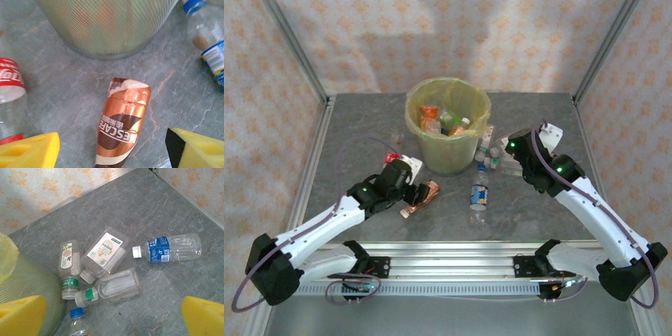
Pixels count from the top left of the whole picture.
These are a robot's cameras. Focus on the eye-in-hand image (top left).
The sideways correction needed to align the end effector with the copper-brown Nescafe bottle at <122, 122> is 0.5 inches right.
For alignment with the red-labelled cola bottle at <10, 87>, the direction of travel is left.
Looking down the gripper's axis, the fingertips are behind the red-labelled cola bottle at <10, 87> by 3.7 inches.
Only counting the approach direction, the copper-brown Nescafe bottle at <122, 122> is forward of the fingertip plane by 2.3 inches.
